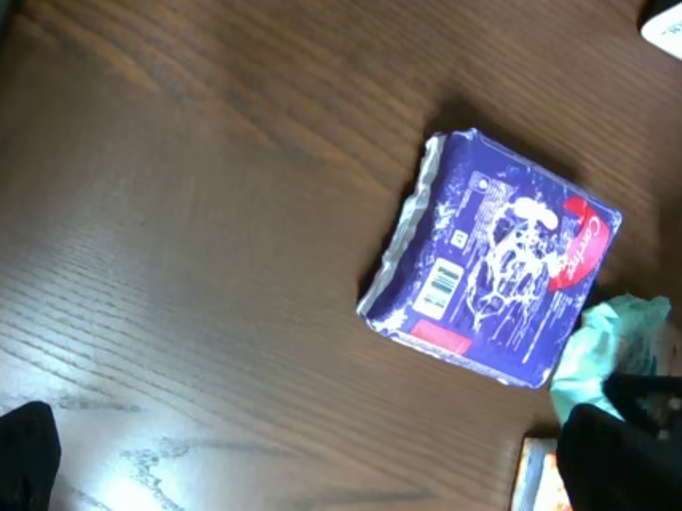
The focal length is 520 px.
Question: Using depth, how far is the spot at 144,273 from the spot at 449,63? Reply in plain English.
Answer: Looks like 9.3 inches.

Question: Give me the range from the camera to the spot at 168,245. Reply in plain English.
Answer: Depth: 12.1 inches.

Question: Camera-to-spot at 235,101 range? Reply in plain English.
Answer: 12.1 inches from the camera.

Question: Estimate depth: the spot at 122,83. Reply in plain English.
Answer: The camera is 11.3 inches from the spot at 122,83.

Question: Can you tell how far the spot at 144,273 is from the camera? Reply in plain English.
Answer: That's 12.0 inches.

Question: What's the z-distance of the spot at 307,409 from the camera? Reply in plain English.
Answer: Estimated at 13.7 inches.

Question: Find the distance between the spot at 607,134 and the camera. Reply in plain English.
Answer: Somewhere near 15.2 inches.

